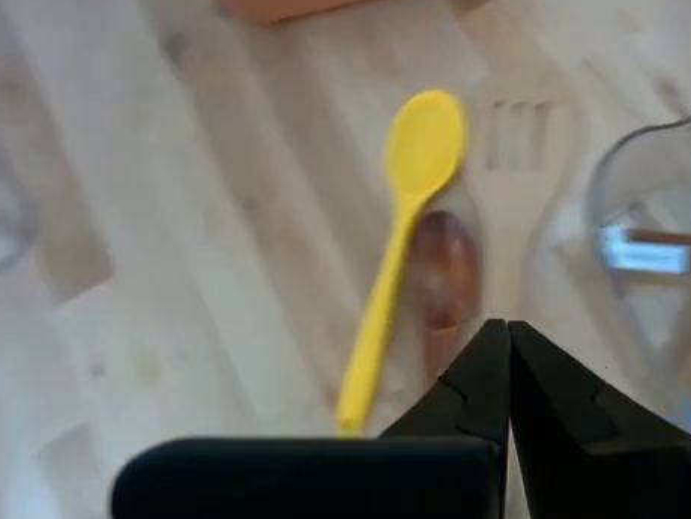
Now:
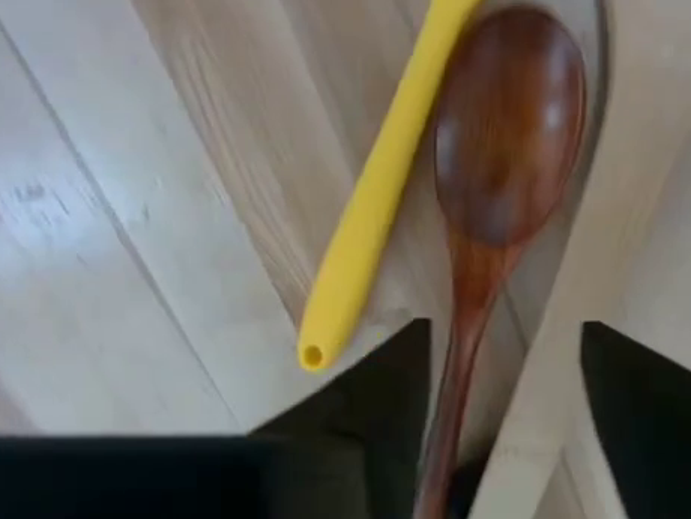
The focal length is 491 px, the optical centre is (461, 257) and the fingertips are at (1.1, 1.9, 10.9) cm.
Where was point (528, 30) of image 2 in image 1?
[436, 220]
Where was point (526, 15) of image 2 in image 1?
[435, 215]
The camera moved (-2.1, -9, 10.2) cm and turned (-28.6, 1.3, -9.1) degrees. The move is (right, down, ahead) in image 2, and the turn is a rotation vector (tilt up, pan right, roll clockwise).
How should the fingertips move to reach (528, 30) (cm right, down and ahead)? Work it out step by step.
Match in image 1: (436, 220)
Lens distortion: small
With the camera's turn undone = (436, 220) rotated by (28.6, -1.3, 9.1) degrees = (449, -65)
Disparity in y = -65 - 30 = -95 px
Pixels from centre = -65 - 257 = -322 px
Depth = (focal length * move down - pixels from centre * move ahead) / disparity = (491 * (-9) - (-322) * 10.2) / (-95) = (-4419 - (-3284.4)) / (-95) = -1134.6 / (-95) = 11.9 cm
Right of the camera = (x - centre x) * depth / focal length = (528 - 461) * 11.9 / 491 = 1.6 cm
Down from the camera = (y - centre y) * depth / focal length = (30 - 257) * 11.9 / 491 = -5.5 cm
From the fingertips = (right, down, depth) - fingertips = (1.6, -5.5, 11.9) - (1.1, 1.9, 10.9) = (0.5, -7.4, 1.0) cm
Between the fingers? no
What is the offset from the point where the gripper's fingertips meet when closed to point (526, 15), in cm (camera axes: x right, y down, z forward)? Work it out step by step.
Match in image 1: (435, 215)
Lens distortion: small
With the camera's turn undone = (435, 215) rotated by (28.6, -1.3, 9.1) degrees = (448, -73)
Disparity in y = -73 - 15 = -88 px
Pixels from centre = -73 - 257 = -330 px
Depth = (focal length * move down - pixels from centre * move ahead) / disparity = (491 * (-9) - (-330) * 10.2) / (-88) = (-4419 - (-3366)) / (-88) = -1053 / (-88) = 12.0 cm
Right of the camera = (x - centre x) * depth / focal length = (526 - 461) * 12.0 / 491 = 1.6 cm
Down from the camera = (y - centre y) * depth / focal length = (15 - 257) * 12.0 / 491 = -5.9 cm
From the fingertips = (right, down, depth) - fingertips = (1.6, -5.9, 12.0) - (1.1, 1.9, 10.9) = (0.5, -7.8, 1.1) cm
Between the fingers? no
